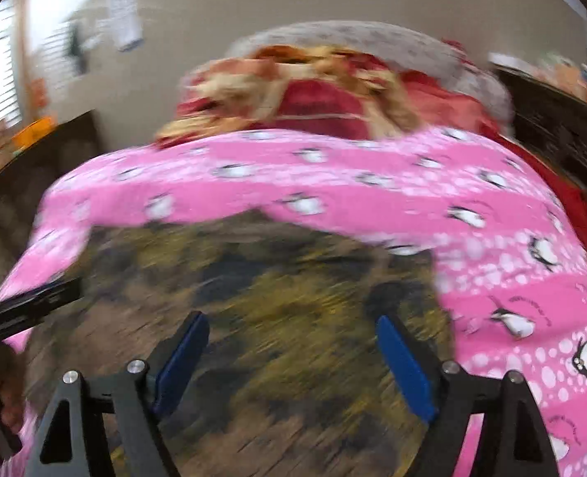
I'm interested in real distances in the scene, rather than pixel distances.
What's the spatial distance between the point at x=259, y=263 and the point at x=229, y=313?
50 mm

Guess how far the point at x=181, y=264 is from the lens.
227 mm

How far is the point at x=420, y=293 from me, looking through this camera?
179 mm

